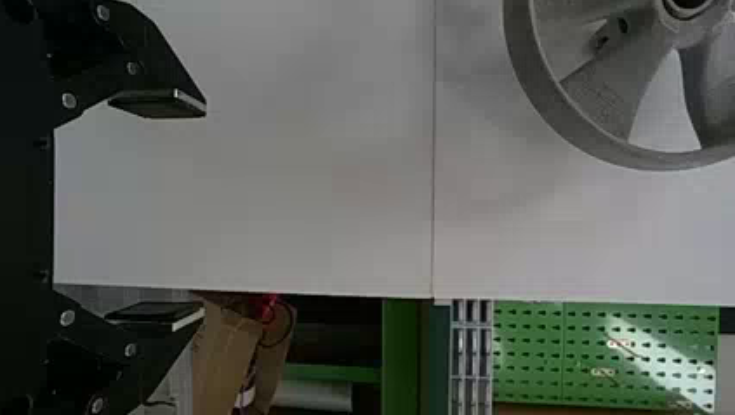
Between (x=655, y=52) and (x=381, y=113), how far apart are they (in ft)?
0.87

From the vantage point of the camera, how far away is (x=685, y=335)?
122.8 cm

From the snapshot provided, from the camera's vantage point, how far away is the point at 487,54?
43.4 cm

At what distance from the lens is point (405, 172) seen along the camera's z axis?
446 mm

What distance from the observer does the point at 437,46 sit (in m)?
0.44

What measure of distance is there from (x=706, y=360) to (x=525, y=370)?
583mm

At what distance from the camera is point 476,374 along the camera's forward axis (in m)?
1.14

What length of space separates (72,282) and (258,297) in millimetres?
439

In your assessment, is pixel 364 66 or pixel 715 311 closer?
pixel 364 66

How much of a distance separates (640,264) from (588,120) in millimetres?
244

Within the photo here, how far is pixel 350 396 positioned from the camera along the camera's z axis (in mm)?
1203

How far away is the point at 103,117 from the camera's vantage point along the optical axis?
1.578 feet

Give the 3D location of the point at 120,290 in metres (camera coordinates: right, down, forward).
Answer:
(-0.533, 0.181, 0.804)

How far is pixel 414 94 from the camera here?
443 mm

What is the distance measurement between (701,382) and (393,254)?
1428mm

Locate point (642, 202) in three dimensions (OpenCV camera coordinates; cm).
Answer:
(31.4, -0.6, 42.4)

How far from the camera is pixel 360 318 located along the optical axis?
1323 mm

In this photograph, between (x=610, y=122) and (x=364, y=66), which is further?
(x=364, y=66)

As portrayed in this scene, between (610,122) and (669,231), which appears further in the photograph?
(669,231)

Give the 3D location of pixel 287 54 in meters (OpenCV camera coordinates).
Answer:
(-0.097, -0.186, 0.457)

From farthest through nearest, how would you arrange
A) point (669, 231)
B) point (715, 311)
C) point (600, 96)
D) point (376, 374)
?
point (715, 311) → point (376, 374) → point (669, 231) → point (600, 96)

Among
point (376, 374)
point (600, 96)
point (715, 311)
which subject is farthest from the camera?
point (715, 311)

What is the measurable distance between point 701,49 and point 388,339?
1.660 ft
